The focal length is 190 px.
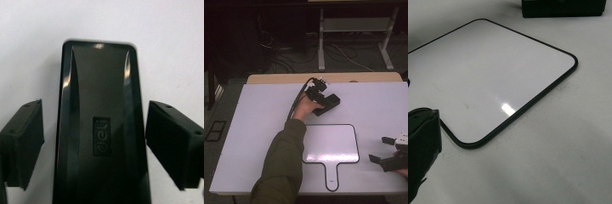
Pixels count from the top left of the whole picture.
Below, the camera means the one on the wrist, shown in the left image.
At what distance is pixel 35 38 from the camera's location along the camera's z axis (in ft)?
0.490

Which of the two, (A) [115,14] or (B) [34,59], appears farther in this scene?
(A) [115,14]

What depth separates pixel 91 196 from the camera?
7.3cm

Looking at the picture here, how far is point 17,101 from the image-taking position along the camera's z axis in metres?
0.129

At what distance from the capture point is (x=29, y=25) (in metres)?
0.152

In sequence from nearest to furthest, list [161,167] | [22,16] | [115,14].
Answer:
[161,167]
[22,16]
[115,14]

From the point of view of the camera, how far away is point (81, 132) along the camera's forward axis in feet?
0.258

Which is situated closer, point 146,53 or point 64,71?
point 64,71

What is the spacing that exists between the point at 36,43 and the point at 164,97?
0.113 m

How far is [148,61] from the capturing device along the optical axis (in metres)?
0.164

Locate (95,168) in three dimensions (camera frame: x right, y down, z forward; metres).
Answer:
(-0.003, 0.027, 0.075)

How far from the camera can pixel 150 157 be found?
0.437 feet

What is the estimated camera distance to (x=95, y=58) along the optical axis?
0.089m

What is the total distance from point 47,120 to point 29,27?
0.274ft

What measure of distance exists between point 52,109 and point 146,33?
0.364 feet

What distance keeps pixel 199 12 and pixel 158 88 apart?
0.339 feet

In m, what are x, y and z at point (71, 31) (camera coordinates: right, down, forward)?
(-0.027, -0.061, 0.159)
